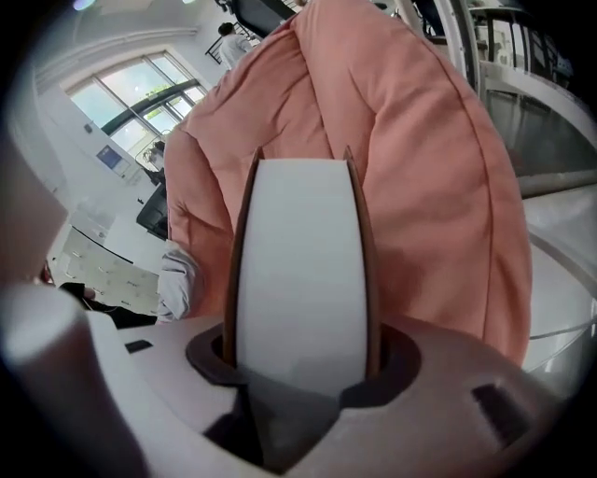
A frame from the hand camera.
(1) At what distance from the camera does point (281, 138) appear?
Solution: Around 0.255 metres.
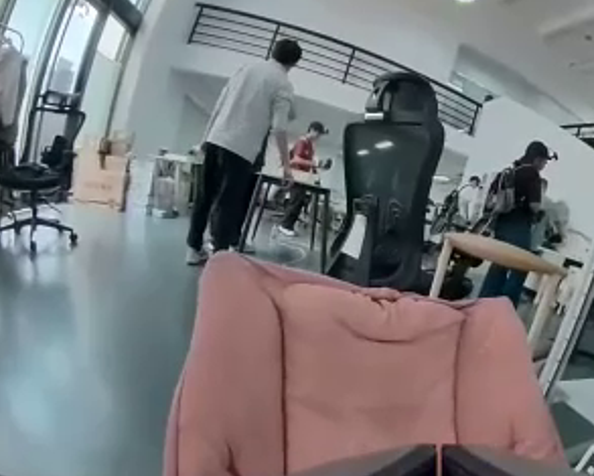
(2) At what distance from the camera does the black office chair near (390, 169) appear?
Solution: Around 1.046 metres.
